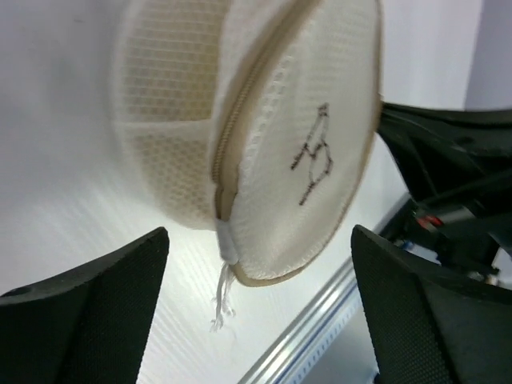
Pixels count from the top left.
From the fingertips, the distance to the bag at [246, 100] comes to 6.2 cm.
